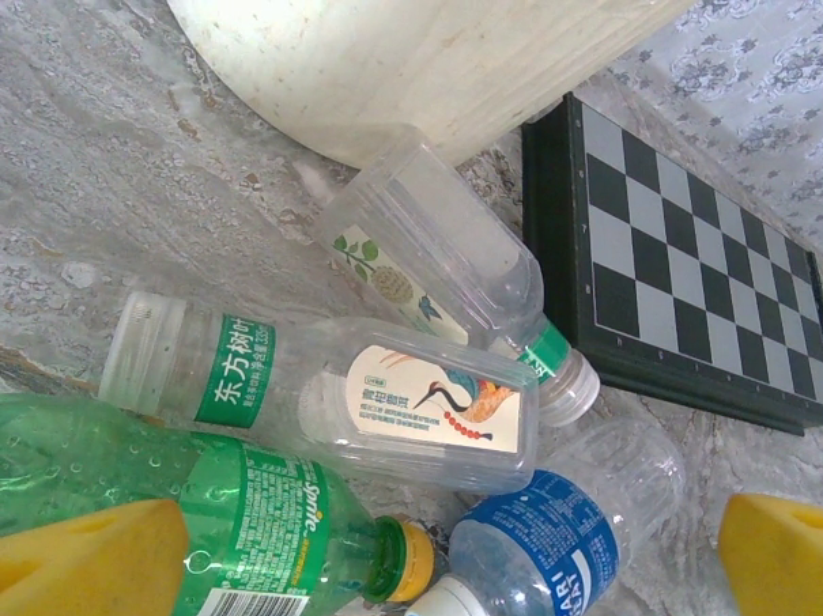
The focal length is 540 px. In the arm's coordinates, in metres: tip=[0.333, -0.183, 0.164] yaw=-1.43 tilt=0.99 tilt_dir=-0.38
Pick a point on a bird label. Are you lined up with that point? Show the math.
Bird label: pixel (395, 408)
Where the gripper would land if lowered vertically: (275, 528)
Gap right in the picture ~ 0.039 m
Gap up in the picture ~ 0.041 m
Picture right, in the arm's axes = (cos(yaw), sin(yaw)) = (cos(-1.43), sin(-1.43)) = (0.140, -0.990)
Picture up, in the arm's axes = (-sin(yaw), cos(yaw)) = (0.990, 0.140)
Move = gap right * picture right + gap up * picture up = 0.039 * (0.140, -0.990) + 0.041 * (0.990, 0.140) = (0.046, -0.033) m
Target = tip + move = (0.333, -0.183) + (0.046, -0.033) = (0.379, -0.216) m
Distance to move = sqrt(0.046**2 + (-0.033)**2) = 0.057 m
Lined up (within 0.02 m)? 0.057 >= 0.02, so no
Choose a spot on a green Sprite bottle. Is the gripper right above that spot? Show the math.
Green Sprite bottle: pixel (212, 497)
Where the gripper would land if lowered vertically: (275, 528)
Gap right in the picture ~ -0.019 m
Gap up in the picture ~ 0.009 m
Picture right, in the arm's axes = (cos(yaw), sin(yaw)) = (cos(-1.43), sin(-1.43)) = (0.140, -0.990)
Picture up, in the arm's axes = (-sin(yaw), cos(yaw)) = (0.990, 0.140)
Move = gap right * picture right + gap up * picture up = -0.019 * (0.140, -0.990) + 0.009 * (0.990, 0.140) = (0.006, 0.020) m
Target = tip + move = (0.333, -0.183) + (0.006, 0.020) = (0.339, -0.163) m
Distance to move = sqrt(0.006**2 + 0.020**2) = 0.021 m
Lined up (within 0.02 m)? 0.021 >= 0.02, so no
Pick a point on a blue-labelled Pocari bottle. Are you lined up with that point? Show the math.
Blue-labelled Pocari bottle: pixel (558, 544)
Where the gripper would land if lowered vertically: (275, 528)
Gap right in the picture ~ 0.117 m
Gap up in the picture ~ -0.006 m
Picture right, in the arm's axes = (cos(yaw), sin(yaw)) = (cos(-1.43), sin(-1.43)) = (0.140, -0.990)
Picture up, in the arm's axes = (-sin(yaw), cos(yaw)) = (0.990, 0.140)
Move = gap right * picture right + gap up * picture up = 0.117 * (0.140, -0.990) + (-0.006) * (0.990, 0.140) = (0.010, -0.117) m
Target = tip + move = (0.333, -0.183) + (0.010, -0.117) = (0.343, -0.300) m
Distance to move = sqrt(0.010**2 + (-0.117)**2) = 0.117 m
Lined up (within 0.02 m)? 0.117 >= 0.02, so no
